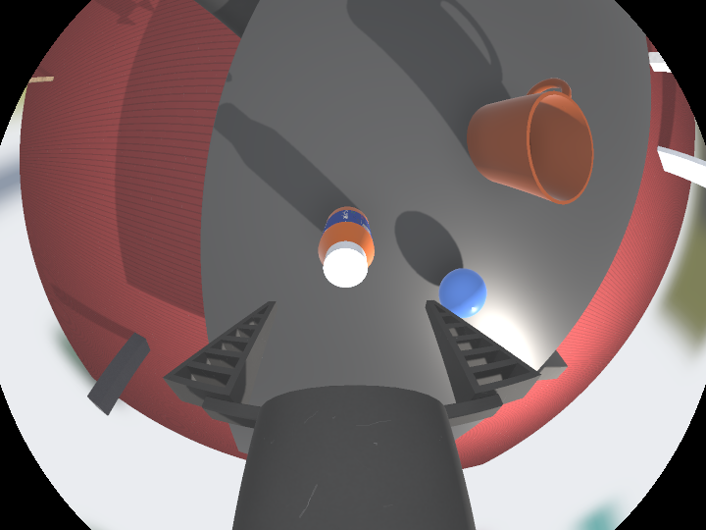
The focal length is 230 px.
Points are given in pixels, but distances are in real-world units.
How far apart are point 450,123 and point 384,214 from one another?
4.66 inches

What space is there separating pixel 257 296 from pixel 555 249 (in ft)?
1.389

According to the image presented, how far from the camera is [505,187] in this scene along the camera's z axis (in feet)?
0.700

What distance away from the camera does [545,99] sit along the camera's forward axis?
0.354 ft

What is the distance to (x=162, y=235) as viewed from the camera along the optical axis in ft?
2.950

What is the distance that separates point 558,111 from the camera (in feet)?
0.368

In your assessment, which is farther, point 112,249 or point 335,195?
point 112,249

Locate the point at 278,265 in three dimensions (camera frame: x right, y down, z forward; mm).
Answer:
(-85, 1, 257)

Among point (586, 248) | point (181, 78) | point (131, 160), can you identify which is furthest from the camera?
point (131, 160)

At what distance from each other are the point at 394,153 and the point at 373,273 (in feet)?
0.432

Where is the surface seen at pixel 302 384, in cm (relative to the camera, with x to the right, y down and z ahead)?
(-8.9, 20.9, 36.3)

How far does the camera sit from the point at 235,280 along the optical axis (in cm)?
26.6

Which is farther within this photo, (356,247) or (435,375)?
(435,375)

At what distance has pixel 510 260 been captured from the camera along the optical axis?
25.5cm

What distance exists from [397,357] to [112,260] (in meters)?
1.816

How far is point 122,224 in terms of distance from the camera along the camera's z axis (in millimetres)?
854

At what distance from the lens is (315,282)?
26.7 cm

